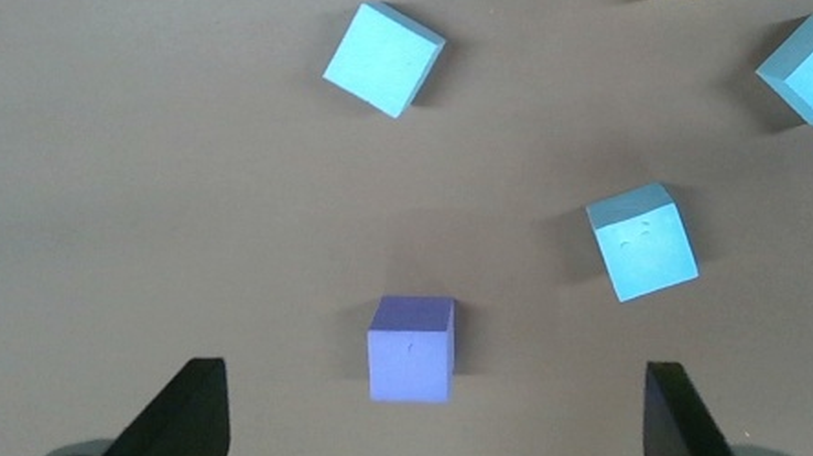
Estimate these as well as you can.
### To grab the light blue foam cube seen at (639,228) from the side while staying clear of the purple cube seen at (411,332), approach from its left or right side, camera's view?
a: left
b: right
b

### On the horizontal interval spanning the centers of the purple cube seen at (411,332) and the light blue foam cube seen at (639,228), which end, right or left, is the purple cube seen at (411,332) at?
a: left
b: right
a

